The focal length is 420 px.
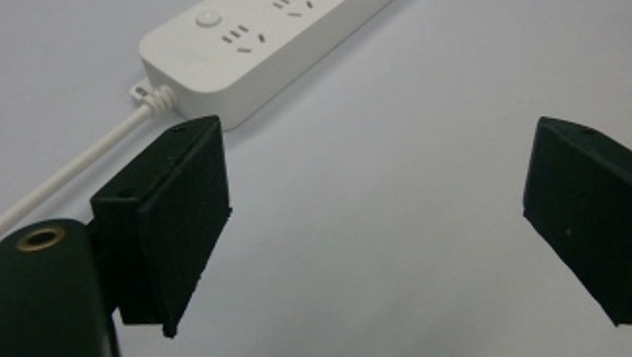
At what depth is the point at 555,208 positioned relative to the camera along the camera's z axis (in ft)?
0.303

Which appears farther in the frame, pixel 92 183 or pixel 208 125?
pixel 92 183

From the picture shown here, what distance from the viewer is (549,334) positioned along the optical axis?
0.174 metres

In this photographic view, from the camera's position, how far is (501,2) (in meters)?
0.306

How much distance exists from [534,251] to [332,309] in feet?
0.327

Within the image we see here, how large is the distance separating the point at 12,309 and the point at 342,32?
0.833 ft

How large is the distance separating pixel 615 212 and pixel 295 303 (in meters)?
0.140

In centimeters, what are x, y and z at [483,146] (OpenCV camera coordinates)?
(9.5, -1.8, 23.2)

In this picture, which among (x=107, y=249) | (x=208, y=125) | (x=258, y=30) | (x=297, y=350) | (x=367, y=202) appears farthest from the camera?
(x=258, y=30)

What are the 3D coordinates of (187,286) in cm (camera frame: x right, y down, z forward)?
(-2.6, 2.2, 8.8)

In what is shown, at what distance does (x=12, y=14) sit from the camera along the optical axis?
312mm

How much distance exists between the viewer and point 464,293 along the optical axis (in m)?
0.186

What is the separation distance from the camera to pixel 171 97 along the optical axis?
0.768 feet

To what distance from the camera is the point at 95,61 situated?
28.2cm

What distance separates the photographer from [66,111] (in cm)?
25.8

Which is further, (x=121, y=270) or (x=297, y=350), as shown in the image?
(x=297, y=350)

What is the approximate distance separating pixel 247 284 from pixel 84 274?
0.440 feet

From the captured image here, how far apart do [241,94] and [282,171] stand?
1.90 inches

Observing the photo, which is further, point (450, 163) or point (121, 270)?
point (450, 163)

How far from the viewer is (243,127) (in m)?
0.248

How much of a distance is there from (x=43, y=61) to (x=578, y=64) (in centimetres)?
35.3

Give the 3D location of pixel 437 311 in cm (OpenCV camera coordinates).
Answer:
(5.3, 5.8, 18.3)

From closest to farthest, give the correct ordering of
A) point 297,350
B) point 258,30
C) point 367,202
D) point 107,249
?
point 107,249 < point 297,350 < point 367,202 < point 258,30
